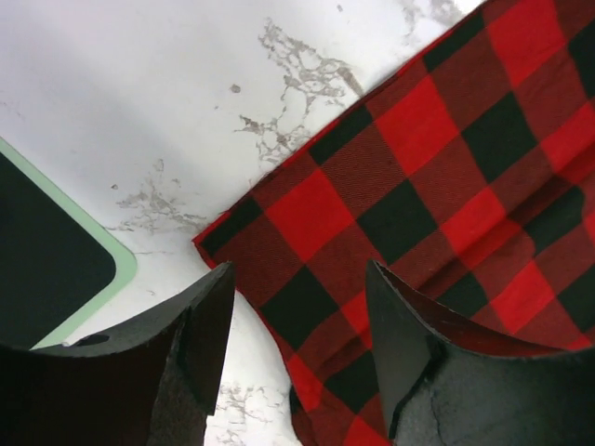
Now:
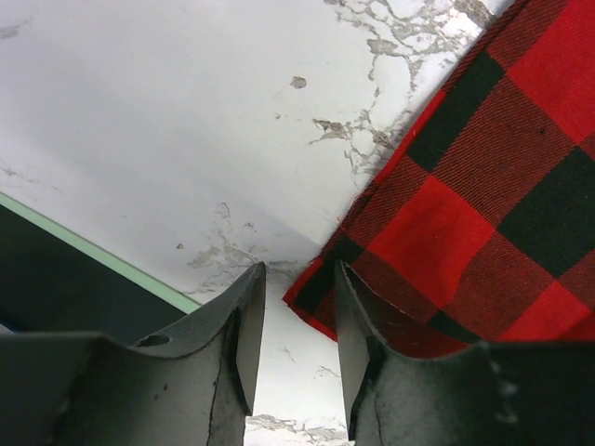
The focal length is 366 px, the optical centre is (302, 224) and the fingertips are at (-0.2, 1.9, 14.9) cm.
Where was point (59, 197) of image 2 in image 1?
[19, 122]
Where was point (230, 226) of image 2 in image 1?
[160, 178]
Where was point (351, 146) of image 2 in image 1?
[262, 140]
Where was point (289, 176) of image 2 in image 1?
[215, 150]
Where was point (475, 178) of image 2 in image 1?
[346, 180]
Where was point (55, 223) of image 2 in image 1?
[9, 145]
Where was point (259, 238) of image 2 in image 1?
[181, 193]
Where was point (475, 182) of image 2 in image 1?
[346, 183]
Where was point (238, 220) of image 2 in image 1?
[168, 175]
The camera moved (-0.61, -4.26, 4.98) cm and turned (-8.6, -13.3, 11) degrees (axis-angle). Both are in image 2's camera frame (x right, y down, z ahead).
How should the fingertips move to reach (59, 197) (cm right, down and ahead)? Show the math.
In image 1: (19, 122)
Lens distortion: small
Corrected for the turn = (19, 122) rotated by (8.6, 13.3, -11) degrees = (111, 123)
Parallax in y = 123 - 197 = -74 px
Pixels from centre = 123 - 224 = -101 px
Depth = (focal length * move down - pixels from centre * move ahead) / parallax = (366 * (-4.26) - (-101) * 4.98) / (-74) = (-1559.16 - (-502.98)) / (-74) = -1056.18 / (-74) = 14.3 cm
Right of the camera ~ -9.7 cm
Down from the camera ~ -1.1 cm
Offset = (right, down, depth) - fingertips = (-9.7, -1.1, 14.3) - (-0.2, 1.9, 14.9) = (-9.5, -3.0, -0.6) cm
Between the fingers? no
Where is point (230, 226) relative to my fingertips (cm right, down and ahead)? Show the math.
In image 1: (160, 178)
Lens distortion: small
Corrected for the turn = (160, 178) rotated by (8.6, 13.3, -11) degrees = (238, 145)
Parallax in y = 145 - 226 = -81 px
Pixels from centre = 145 - 224 = -79 px
Depth = (focal length * move down - pixels from centre * move ahead) / parallax = (366 * (-4.26) - (-79) * 4.98) / (-81) = (-1559.16 - (-393.42)) / (-81) = -1165.74 / (-81) = 14.4 cm
Right of the camera = (x - centre x) * depth / focal length = (230 - 302) * 14.4 / 366 = -2.8 cm
Down from the camera = (y - centre y) * depth / focal length = (226 - 224) * 14.4 / 366 = 0.1 cm
Offset = (right, down, depth) - fingertips = (-2.8, 0.1, 14.4) - (-0.2, 1.9, 14.9) = (-2.6, -1.8, -0.5) cm
Between the fingers? maybe
